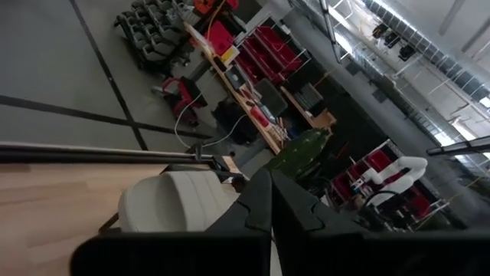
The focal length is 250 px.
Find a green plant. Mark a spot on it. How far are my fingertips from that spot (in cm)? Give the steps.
Where the fingertips would meet: at (269, 183), depth ≈ 11.0 cm
Green plant: at (302, 150), depth ≈ 51.0 cm
Forward = object depth - fingertip depth = 51.0 - 11.0 = 40.0 cm
Right of the fingertips ≈ 10.4 cm
Down from the fingertips ≈ 0.2 cm
Distance = √(forward² + right² + down²) = √(40.0² + 10.4² + 0.2²) = 41.3 cm
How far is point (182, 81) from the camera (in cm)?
298.5
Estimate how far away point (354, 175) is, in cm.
424.3
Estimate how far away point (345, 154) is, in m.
4.423
